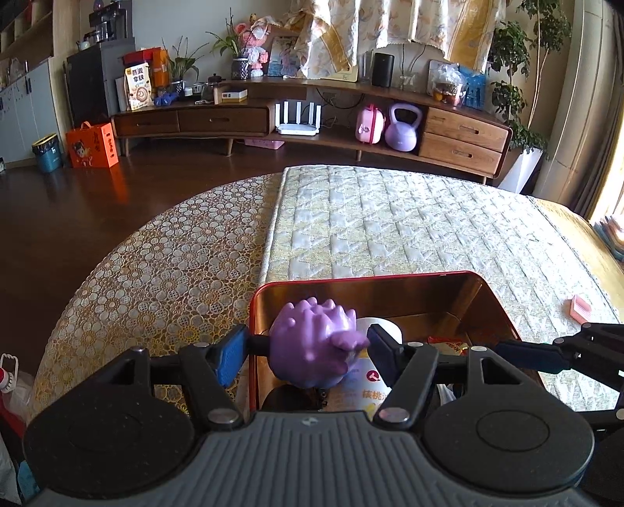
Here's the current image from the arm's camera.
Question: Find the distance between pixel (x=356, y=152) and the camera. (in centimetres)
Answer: approximately 170.2 cm

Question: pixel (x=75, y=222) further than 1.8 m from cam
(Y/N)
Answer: N

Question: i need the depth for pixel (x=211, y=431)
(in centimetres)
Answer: approximately 5.1 cm

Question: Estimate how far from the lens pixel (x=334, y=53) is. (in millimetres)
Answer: approximately 1339 mm

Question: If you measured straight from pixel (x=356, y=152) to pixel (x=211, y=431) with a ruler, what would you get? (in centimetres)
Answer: approximately 182.0 cm

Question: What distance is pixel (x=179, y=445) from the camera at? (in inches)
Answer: approximately 1.8 in

